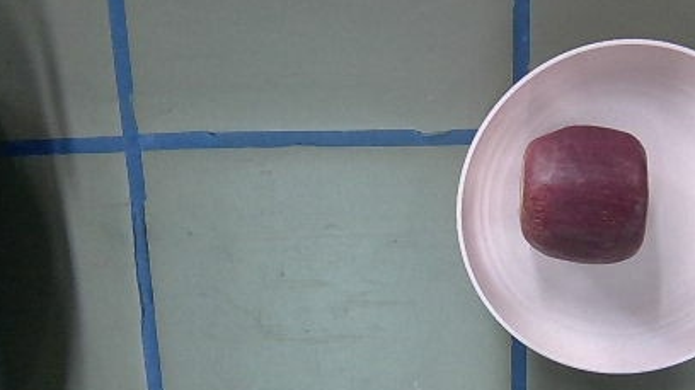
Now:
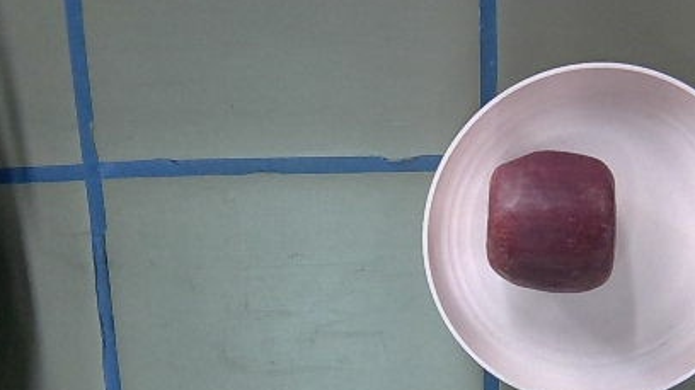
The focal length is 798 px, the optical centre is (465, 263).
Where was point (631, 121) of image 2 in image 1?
[660, 97]
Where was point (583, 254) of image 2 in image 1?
[617, 226]
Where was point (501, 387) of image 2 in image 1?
[529, 355]
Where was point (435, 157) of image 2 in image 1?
[468, 131]
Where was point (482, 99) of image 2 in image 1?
[515, 74]
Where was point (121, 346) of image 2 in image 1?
[160, 314]
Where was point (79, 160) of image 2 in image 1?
[119, 132]
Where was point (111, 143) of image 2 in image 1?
[151, 116]
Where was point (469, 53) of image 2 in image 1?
[502, 29]
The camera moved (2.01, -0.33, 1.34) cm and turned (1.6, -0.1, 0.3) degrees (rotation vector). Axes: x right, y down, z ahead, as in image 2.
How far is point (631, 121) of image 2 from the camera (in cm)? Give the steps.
Same point in image 1: (660, 97)
Lens distortion: small
Corrected for the turn = (660, 97) rotated by (-1.6, 0.1, -0.3) degrees = (660, 119)
Shift in x = 660 - 631 = 29 px
Pixels from centre = 660 - 465 = 195 px
Depth = (focal length * move right - pixels from centre * move ahead) / shift = (798 * 2.01 - 195 * 1.34) / 29 = (1603.98 - 261.3) / 29 = 1342.68 / 29 = 46.3 cm
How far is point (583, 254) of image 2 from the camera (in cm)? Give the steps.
Same point in image 1: (617, 226)
Lens distortion: small
Corrected for the turn = (617, 226) rotated by (-1.6, 0.1, -0.3) degrees = (618, 248)
Shift in x = 618 - 583 = 35 px
Pixels from centre = 618 - 465 = 153 px
Depth = (focal length * move right - pixels from centre * move ahead) / shift = (798 * 2.01 - 153 * 1.34) / 35 = (1603.98 - 205.02) / 35 = 1398.96 / 35 = 40.0 cm
